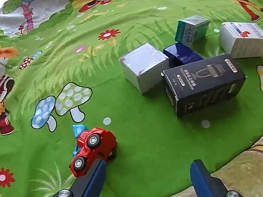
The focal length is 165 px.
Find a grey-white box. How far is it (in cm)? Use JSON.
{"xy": [143, 67], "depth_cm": 17.3}
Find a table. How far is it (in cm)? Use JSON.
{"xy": [150, 136], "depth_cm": 17.5}
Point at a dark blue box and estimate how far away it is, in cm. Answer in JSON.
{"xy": [182, 55], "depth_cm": 18.5}
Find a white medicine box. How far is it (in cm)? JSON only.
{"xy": [243, 39], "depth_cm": 17.1}
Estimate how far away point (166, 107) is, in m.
0.19
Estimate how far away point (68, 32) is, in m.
0.30
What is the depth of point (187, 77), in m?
0.15
